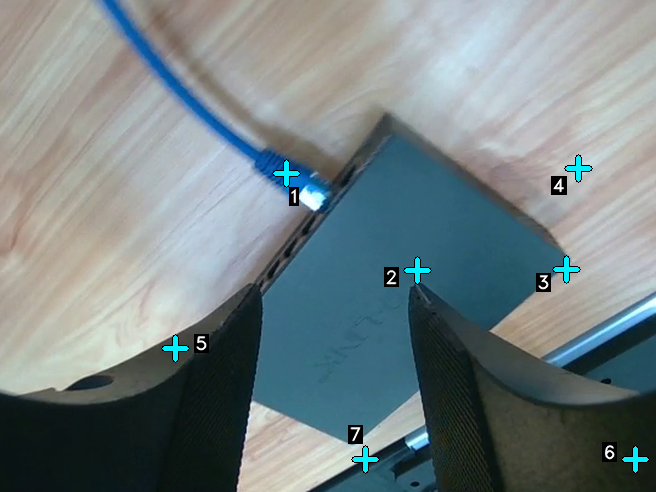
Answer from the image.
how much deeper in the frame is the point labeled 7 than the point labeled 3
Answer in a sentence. The camera's distance to the point labeled 7 is greater than its distance to the point labeled 3 by 9.3 cm.
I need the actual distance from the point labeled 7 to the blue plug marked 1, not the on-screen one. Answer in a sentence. Going straight from the point labeled 7 to the blue plug marked 1 covers 22.7 cm.
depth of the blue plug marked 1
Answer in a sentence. By my estimate, the blue plug marked 1 is 19.0 cm from the camera.
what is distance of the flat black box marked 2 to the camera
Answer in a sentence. The flat black box marked 2 has a depth from the camera of 20.4 cm.
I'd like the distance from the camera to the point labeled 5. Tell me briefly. The depth of the point labeled 5 is 9.4 cm.
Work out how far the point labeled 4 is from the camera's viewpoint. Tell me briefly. The camera depth at the point labeled 4 is 20.4 cm.
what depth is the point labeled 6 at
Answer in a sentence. Seen from the camera, the point labeled 6 lies at a depth of 4.2 cm.
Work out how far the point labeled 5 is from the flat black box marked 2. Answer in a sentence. distance from the point labeled 5 to the flat black box marked 2 is roughly 13.1 cm
